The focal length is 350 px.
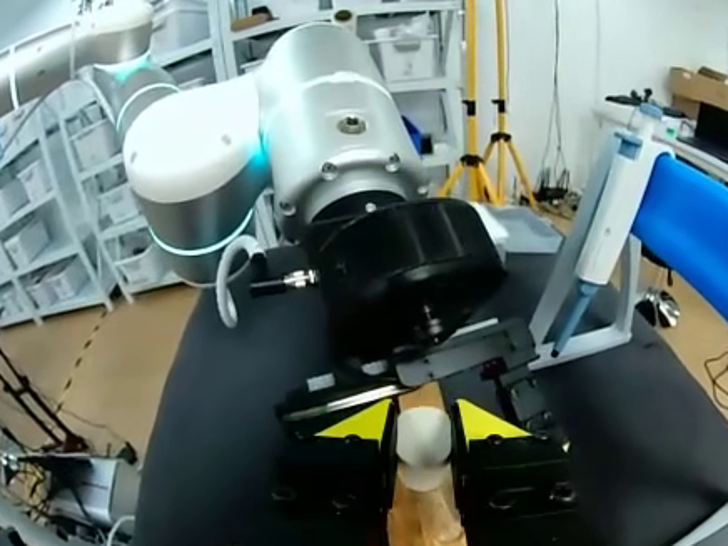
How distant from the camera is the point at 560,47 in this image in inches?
71.75

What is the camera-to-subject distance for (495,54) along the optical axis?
1.848 metres

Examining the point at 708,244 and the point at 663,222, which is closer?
the point at 708,244

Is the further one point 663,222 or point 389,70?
point 389,70

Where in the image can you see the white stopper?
[423,443]

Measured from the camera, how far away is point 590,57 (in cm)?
184.2

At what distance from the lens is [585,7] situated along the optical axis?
1.615 meters

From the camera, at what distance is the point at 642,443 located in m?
0.244

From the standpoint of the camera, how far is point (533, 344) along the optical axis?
166mm

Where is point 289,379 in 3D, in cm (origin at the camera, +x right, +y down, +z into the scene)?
(-9.6, 13.2, 42.3)

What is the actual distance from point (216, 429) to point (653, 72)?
347.5 cm

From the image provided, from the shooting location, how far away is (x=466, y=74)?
4.724ft

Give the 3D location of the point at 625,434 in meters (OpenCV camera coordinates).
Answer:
(0.260, 0.171, 0.260)

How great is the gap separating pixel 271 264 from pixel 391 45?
1.317m

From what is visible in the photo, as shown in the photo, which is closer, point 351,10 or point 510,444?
point 510,444

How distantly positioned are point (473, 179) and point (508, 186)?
0.738 meters

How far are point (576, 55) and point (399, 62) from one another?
1497mm

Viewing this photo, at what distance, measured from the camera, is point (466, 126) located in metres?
1.592
